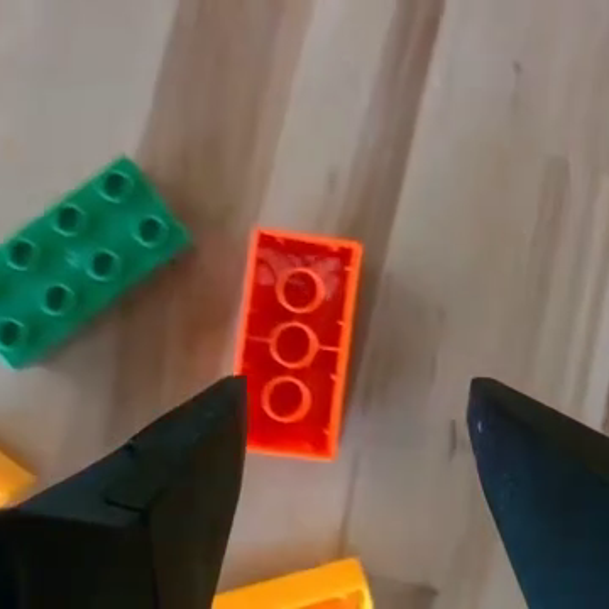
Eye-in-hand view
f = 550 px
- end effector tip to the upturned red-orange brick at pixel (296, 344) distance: 2.2 inches
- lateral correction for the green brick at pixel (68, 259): Left
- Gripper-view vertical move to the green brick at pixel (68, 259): Up
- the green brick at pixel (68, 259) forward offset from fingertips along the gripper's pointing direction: 2.1 inches
